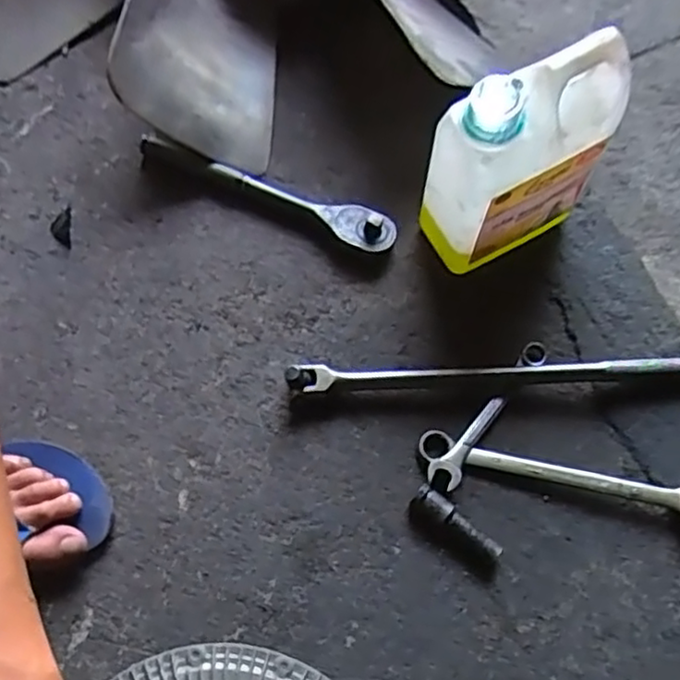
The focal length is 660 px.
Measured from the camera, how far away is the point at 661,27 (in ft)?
4.122

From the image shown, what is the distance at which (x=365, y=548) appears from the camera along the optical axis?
1.652ft

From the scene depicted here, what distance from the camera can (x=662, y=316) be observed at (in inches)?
23.98

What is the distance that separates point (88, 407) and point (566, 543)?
1.332 ft

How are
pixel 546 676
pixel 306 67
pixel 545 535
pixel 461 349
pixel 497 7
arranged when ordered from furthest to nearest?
pixel 497 7 > pixel 306 67 > pixel 461 349 > pixel 545 535 > pixel 546 676

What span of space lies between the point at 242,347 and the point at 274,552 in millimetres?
180

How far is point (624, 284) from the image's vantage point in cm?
62.5

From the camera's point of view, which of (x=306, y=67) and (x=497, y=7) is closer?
(x=306, y=67)

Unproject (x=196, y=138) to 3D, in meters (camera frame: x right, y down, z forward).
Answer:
(-0.128, -0.167, 0.626)

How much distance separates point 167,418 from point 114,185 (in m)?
0.232

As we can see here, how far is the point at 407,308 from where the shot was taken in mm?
609

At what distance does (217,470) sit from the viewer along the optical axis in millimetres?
523

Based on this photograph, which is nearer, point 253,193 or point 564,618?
point 564,618

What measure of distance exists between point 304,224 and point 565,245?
0.238 meters

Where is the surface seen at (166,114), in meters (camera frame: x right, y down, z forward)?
(-0.149, -0.181, 0.610)

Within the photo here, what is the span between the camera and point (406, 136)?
0.635 meters

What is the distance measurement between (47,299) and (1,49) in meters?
0.256

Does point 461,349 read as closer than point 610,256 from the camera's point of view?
Yes

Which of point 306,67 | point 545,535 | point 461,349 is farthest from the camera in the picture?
point 306,67

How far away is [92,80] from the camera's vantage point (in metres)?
0.682

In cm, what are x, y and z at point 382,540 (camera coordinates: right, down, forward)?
(3.3, 16.2, 50.8)

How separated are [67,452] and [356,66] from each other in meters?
0.431

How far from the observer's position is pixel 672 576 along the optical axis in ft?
1.700
